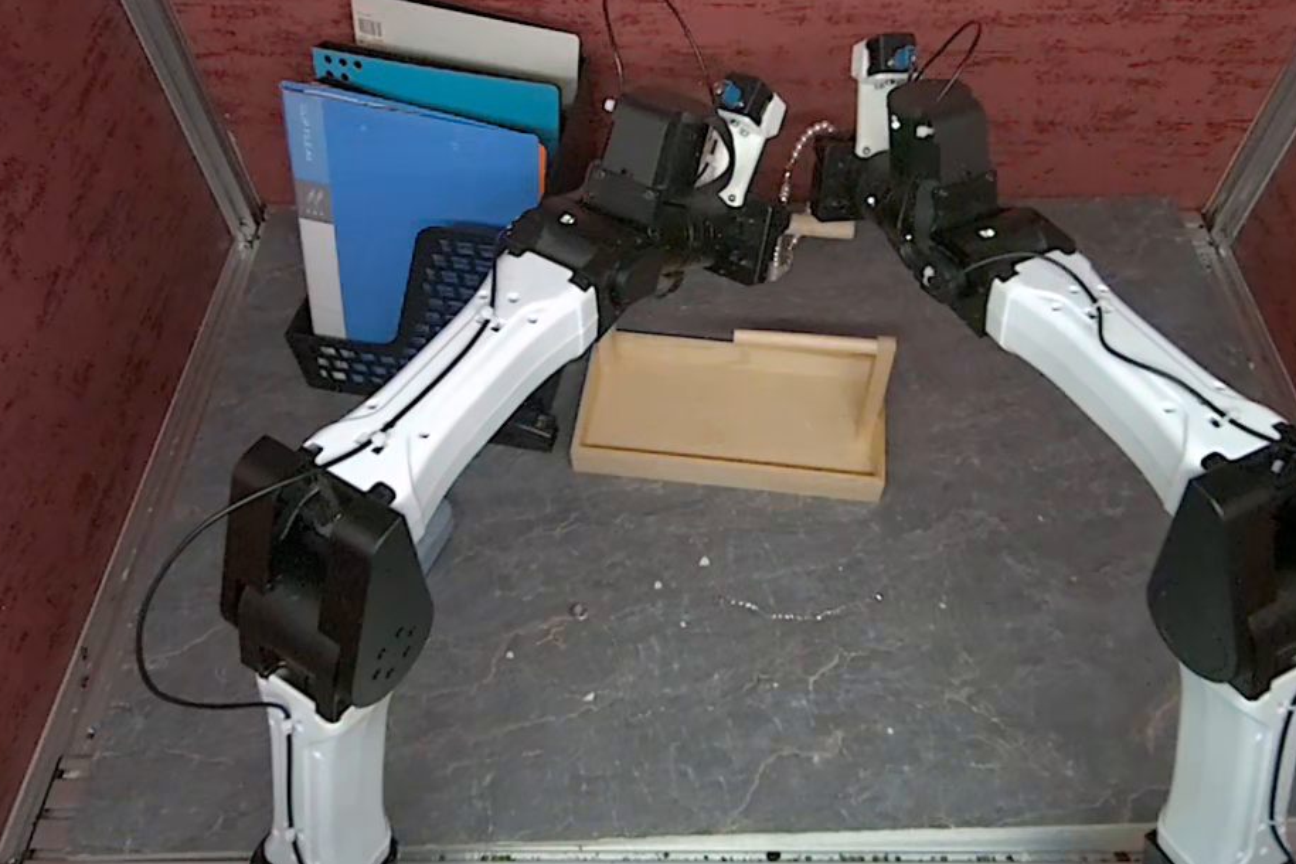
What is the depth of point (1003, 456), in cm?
102.4
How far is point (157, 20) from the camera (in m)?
1.035
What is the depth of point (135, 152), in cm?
104.1
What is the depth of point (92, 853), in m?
0.794
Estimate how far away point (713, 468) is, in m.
1.003
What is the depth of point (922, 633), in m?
0.912
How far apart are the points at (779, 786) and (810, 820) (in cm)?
3.5
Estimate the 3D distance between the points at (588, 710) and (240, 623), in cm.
40.9
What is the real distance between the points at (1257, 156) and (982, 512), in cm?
55.4
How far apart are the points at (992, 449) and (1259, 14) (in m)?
0.531
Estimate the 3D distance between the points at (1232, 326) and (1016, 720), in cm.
55.9
